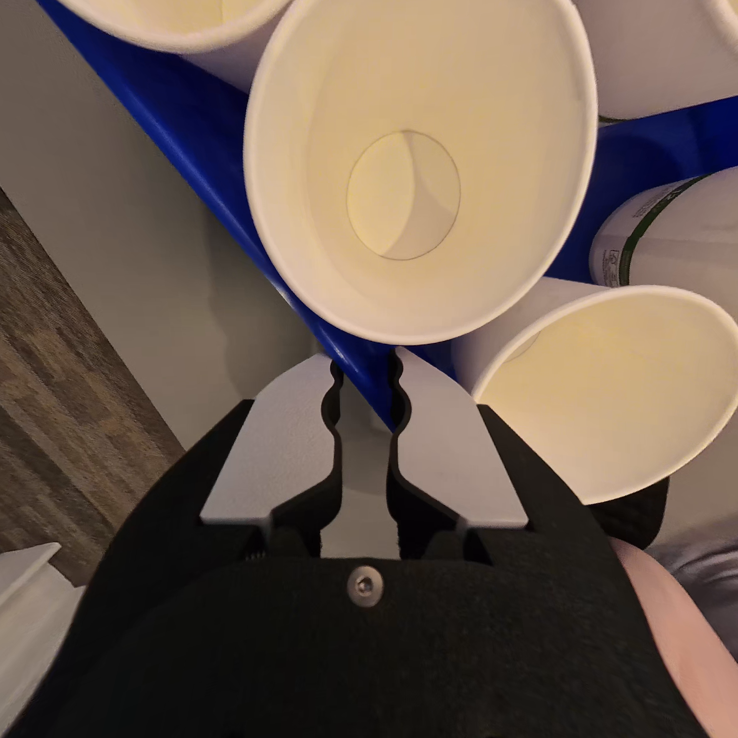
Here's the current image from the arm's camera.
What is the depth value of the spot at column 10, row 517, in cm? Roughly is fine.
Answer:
approximately 152 centimeters
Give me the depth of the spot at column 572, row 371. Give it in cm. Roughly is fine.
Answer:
approximately 15 centimeters
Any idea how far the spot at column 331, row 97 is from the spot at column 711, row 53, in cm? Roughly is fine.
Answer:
approximately 11 centimeters
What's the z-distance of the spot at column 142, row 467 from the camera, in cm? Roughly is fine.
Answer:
approximately 131 centimeters
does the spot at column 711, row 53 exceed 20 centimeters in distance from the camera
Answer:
nope
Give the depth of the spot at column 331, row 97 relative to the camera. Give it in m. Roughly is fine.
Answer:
approximately 0.10 meters
